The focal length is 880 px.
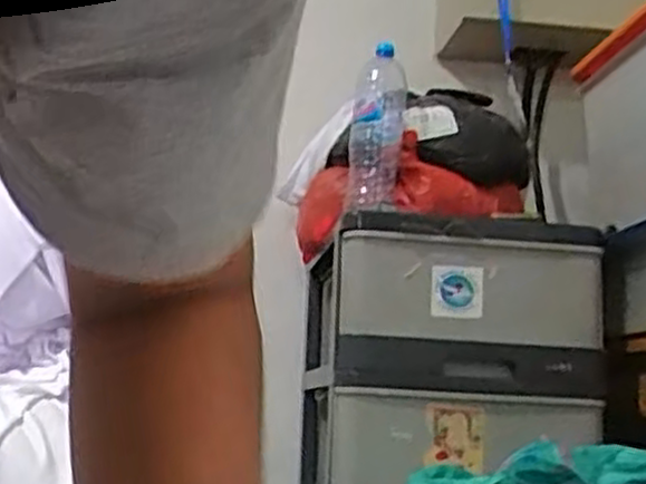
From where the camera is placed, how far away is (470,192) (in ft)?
4.59

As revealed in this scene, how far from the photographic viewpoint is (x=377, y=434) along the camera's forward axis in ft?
4.17

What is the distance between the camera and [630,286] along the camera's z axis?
138.4 cm

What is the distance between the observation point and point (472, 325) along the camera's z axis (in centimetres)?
126.1

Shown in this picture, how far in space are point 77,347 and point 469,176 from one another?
110.9 cm

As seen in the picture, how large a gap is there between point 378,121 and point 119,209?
115.6 centimetres

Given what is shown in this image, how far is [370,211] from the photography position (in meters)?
1.41

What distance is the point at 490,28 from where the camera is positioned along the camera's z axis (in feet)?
5.47

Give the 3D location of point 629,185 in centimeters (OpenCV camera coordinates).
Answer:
(49.7, -9.1, 143.0)

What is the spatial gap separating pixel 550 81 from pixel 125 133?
1.63m

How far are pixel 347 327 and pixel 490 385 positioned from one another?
0.22 m

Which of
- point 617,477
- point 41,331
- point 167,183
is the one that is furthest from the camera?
point 41,331

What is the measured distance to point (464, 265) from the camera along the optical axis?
1.30 m

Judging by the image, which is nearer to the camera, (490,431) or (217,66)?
(217,66)

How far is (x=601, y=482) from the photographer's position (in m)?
1.01

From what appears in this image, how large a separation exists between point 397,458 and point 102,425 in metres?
0.92

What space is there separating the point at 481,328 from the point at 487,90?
0.57 metres

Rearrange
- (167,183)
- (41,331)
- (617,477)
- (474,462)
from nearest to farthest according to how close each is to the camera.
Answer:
(167,183)
(617,477)
(474,462)
(41,331)

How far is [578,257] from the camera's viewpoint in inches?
50.56

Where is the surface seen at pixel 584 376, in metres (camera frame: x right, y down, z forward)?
(0.381, 0.196, 1.286)

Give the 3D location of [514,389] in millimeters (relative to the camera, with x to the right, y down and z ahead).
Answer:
(276, 213, 1266)

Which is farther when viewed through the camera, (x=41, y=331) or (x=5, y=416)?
(x=41, y=331)

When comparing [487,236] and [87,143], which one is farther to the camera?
[487,236]
